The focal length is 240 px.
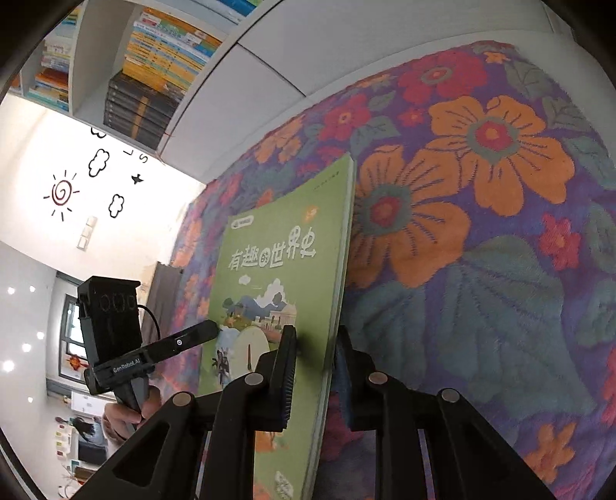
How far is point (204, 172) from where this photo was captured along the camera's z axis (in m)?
0.636

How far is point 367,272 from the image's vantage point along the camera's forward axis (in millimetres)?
126

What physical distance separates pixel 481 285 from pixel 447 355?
0.032 m

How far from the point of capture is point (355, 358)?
0.287 ft

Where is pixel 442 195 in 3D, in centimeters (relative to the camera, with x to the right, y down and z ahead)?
(6.9, -4.0, 10.6)

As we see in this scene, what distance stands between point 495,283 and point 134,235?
6.109 feet

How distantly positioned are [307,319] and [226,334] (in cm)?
9.2

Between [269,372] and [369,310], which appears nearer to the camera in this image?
[269,372]

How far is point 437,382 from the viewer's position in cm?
8.1

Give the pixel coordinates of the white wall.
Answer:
[46,162]

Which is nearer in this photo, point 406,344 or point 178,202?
point 406,344

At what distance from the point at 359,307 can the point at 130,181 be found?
75.89 inches

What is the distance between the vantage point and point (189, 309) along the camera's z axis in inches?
11.84

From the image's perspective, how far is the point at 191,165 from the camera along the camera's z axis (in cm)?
60.7

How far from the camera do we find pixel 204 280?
29.0 cm

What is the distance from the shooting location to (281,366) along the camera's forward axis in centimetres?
8.4

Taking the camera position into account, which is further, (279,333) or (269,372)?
(279,333)

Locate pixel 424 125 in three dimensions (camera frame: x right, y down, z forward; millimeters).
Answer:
(78, -100, 127)
